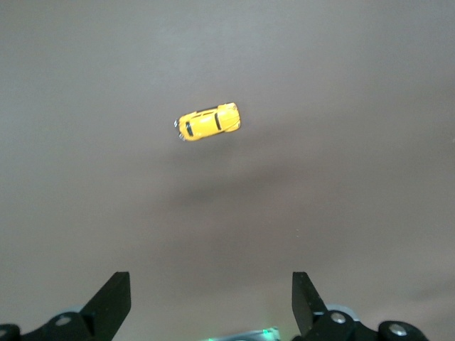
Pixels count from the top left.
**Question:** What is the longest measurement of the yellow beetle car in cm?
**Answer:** approximately 11.0 cm

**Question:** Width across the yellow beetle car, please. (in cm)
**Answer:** approximately 4.7 cm

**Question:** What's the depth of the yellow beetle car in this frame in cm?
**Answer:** approximately 46.4 cm

